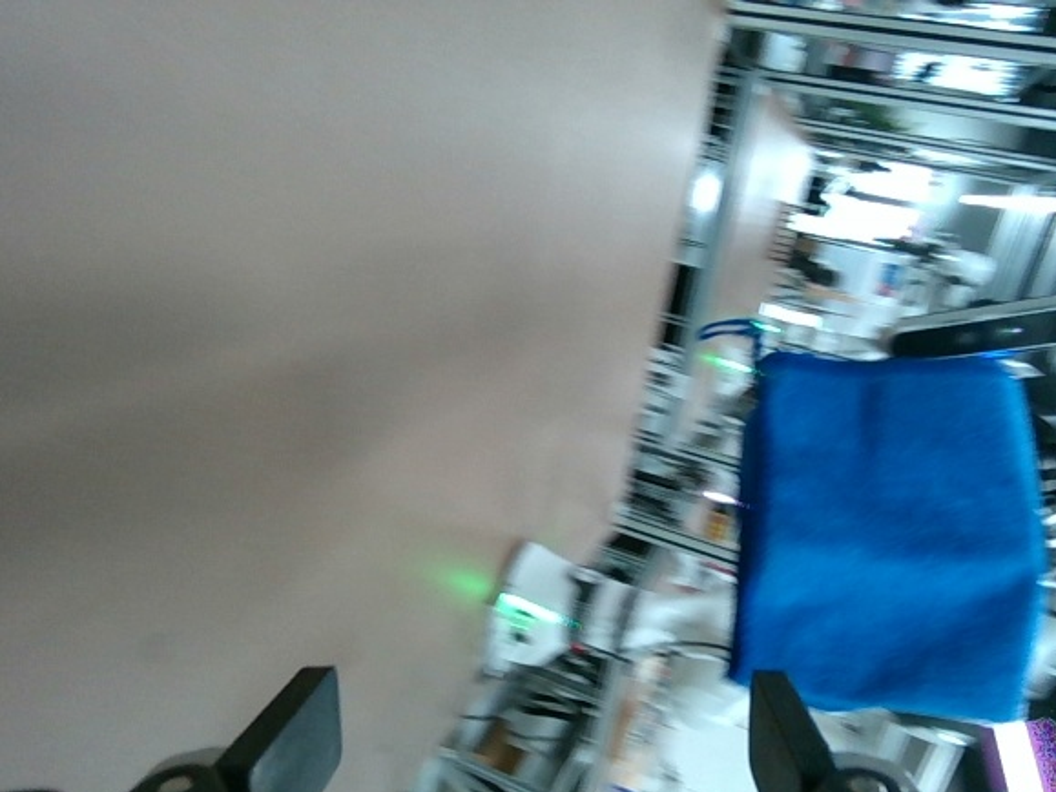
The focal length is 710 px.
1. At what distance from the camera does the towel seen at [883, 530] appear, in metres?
About 0.258 m
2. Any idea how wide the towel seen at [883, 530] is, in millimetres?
About 106 mm
